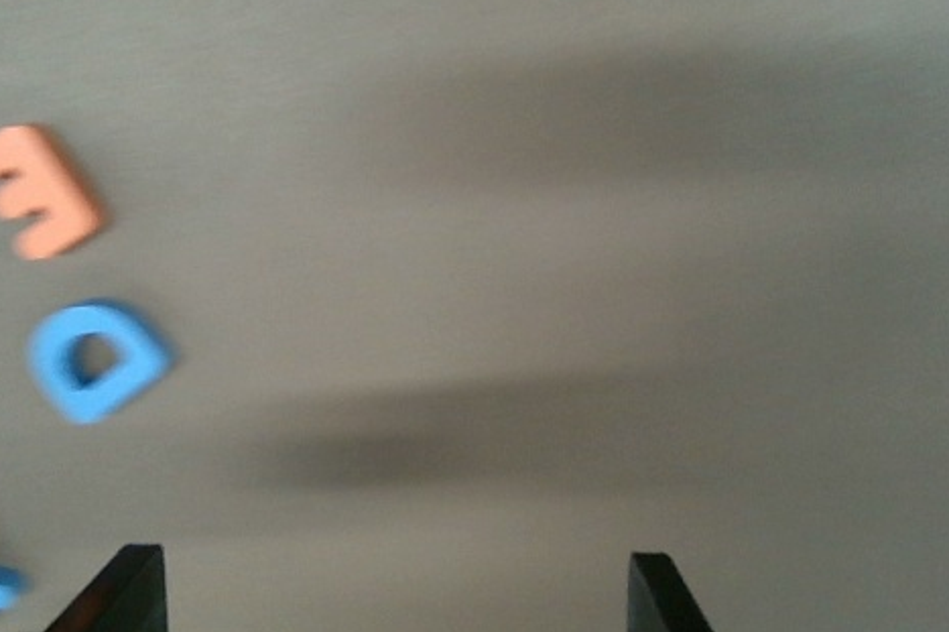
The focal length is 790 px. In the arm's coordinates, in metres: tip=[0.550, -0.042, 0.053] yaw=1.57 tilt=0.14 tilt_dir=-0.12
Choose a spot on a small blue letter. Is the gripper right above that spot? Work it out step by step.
Small blue letter: at (82, 395)
Going straight down, the gripper lands at: (414, 460)
Offset right in the picture ≈ -0.089 m
Offset up in the picture ≈ 0.024 m
Picture right, in the arm's axes = (cos(yaw), sin(yaw)) = (cos(1.57), sin(1.57)) = (0.001, 1.000)
Picture up, in the arm's axes = (-sin(yaw), cos(yaw)) = (-1.000, 0.001)
Move = offset right × picture right + offset up × picture up = -0.089 × (0.001, 1.000) + 0.024 × (-1.000, 0.001) = (-0.024, -0.089) m
New position = tip + move = (0.550, -0.042) + (-0.024, -0.089) = (0.526, -0.131) m
Length of the move = √((-0.024)² + (-0.089)²) = 0.092 m
Lined up (within 0.02 m)? 0.092 ≥ 0.02, so no
